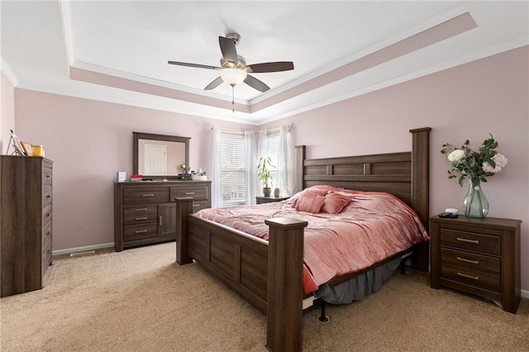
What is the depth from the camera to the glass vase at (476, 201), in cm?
262.1
